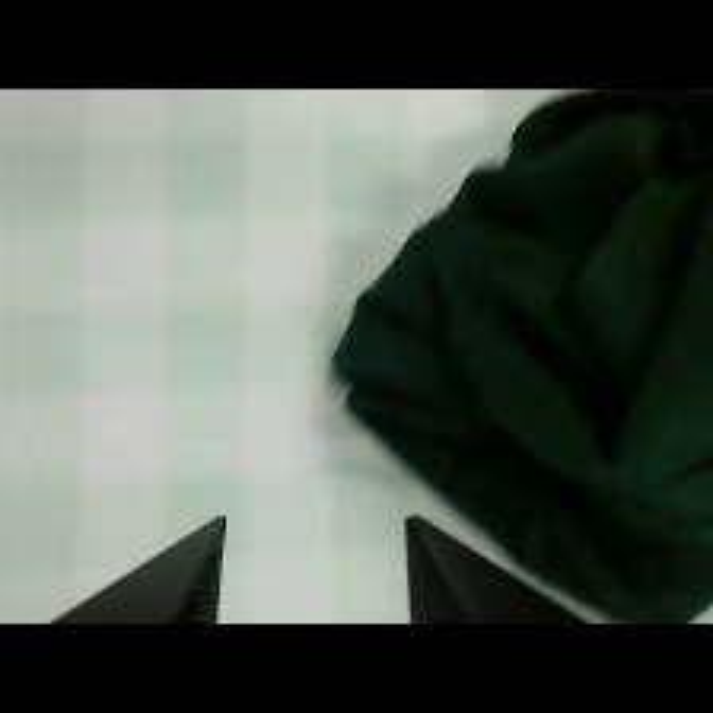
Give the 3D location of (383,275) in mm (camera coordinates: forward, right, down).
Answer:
(353, 36, -59)

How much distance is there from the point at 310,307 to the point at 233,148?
3.65 inches

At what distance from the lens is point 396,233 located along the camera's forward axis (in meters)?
0.374

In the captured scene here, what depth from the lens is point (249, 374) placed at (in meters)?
0.361

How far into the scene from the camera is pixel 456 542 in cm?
17.7

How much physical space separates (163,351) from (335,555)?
131mm

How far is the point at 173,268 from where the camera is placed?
14.46 inches

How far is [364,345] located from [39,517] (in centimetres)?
17.5

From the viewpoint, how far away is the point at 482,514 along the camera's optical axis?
13.47 inches

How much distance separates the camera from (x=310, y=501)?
0.354 metres

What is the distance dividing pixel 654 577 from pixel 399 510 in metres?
0.116

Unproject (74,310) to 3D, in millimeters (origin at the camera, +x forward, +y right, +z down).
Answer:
(362, -116, -43)

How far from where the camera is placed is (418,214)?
375mm

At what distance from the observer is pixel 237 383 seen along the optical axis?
0.360 meters

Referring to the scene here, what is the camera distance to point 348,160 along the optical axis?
1.239 feet

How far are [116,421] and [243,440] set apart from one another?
63mm

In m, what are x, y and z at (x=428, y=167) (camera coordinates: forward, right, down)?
(0.378, 0.061, -0.119)

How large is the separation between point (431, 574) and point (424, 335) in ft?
0.580
